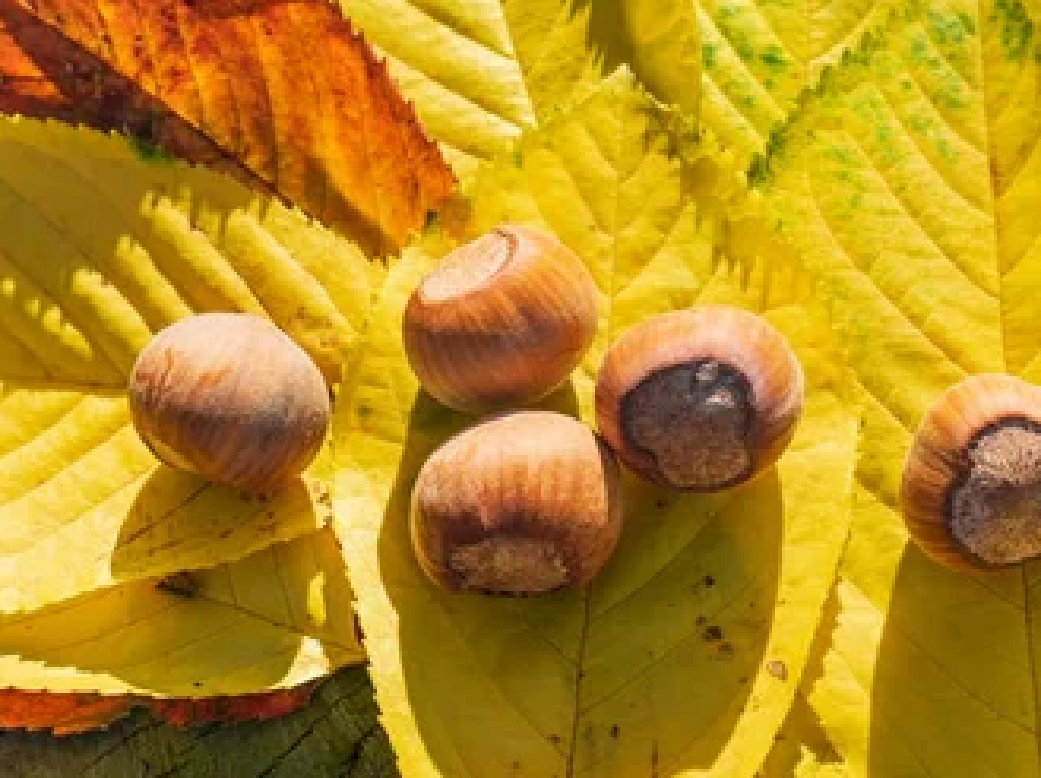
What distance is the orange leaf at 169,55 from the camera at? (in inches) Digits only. 10.4
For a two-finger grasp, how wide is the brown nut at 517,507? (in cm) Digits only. 1.9
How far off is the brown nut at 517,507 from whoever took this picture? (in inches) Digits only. 9.3
